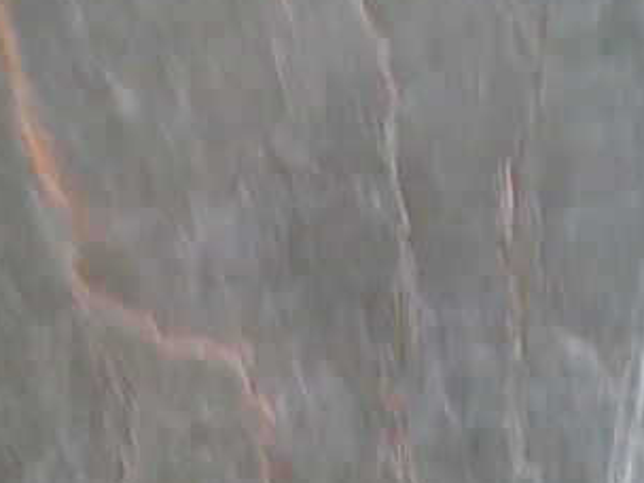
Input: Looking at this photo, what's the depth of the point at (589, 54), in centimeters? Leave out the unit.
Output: 19.1
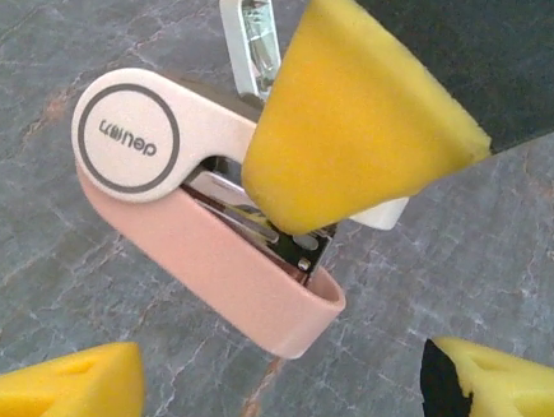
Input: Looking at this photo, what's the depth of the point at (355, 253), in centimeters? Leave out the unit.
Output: 24.7
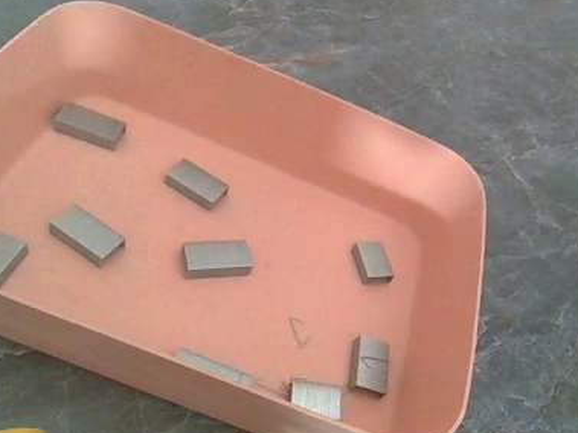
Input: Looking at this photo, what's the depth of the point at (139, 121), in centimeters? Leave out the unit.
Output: 26.4
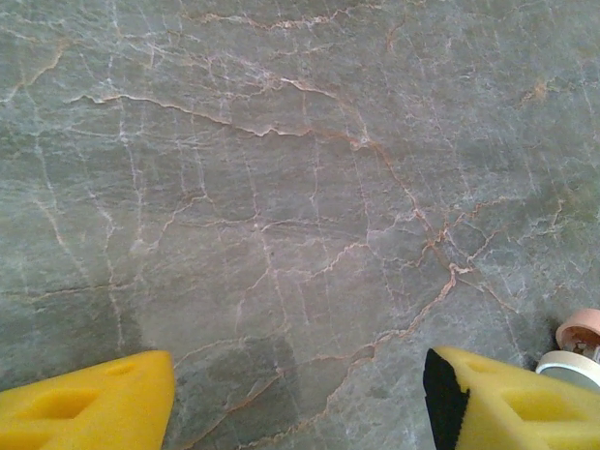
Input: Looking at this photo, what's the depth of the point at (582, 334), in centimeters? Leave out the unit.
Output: 17.4
